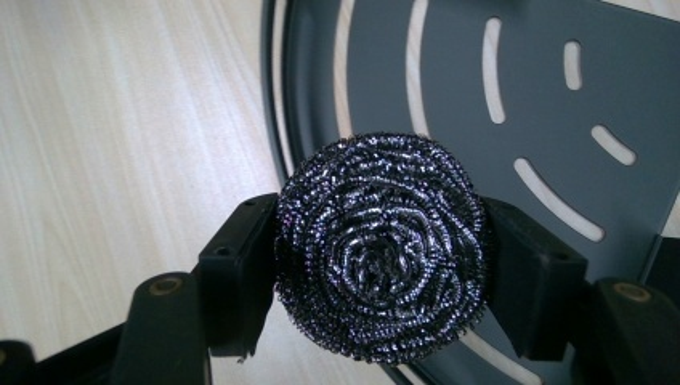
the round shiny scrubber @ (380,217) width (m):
0.044
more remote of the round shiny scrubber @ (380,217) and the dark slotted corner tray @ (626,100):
dark slotted corner tray
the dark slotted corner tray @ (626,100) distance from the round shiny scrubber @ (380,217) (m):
0.181
